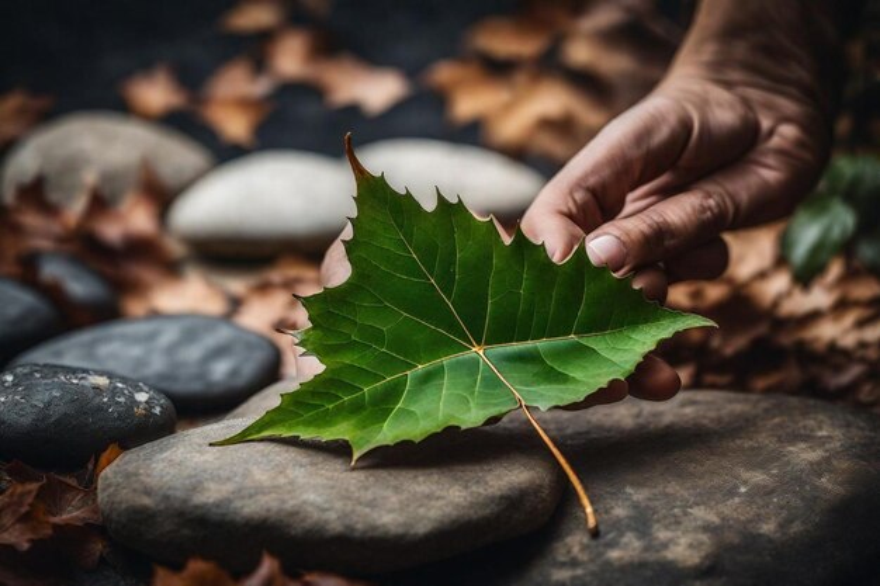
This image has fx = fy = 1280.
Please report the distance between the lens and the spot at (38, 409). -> Around 51.8 centimeters.
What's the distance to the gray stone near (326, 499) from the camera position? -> Around 44.6 centimeters.
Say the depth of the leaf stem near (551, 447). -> Around 46.1 centimeters.
